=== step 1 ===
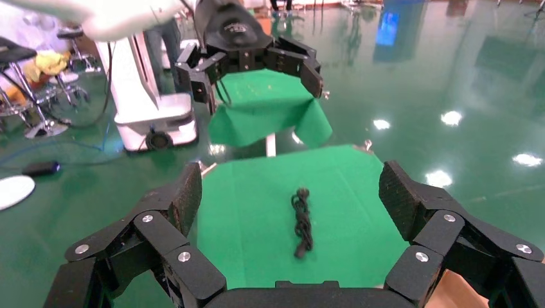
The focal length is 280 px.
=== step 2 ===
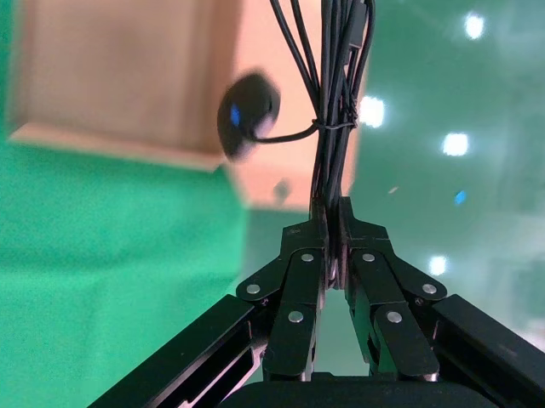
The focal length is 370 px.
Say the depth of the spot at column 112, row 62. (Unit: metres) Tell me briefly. Roughly 0.363 m.
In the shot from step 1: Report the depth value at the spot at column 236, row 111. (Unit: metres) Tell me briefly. Roughly 0.627 m from the viewpoint.
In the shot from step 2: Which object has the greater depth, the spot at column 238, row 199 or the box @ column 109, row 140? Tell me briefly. the spot at column 238, row 199
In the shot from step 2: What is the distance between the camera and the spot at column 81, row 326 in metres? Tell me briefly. 0.379 m or so.
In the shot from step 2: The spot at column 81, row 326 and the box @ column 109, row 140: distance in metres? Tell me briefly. Approximately 0.184 m.
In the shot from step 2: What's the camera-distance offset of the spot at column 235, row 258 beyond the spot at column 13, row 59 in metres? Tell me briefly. 0.132 m.
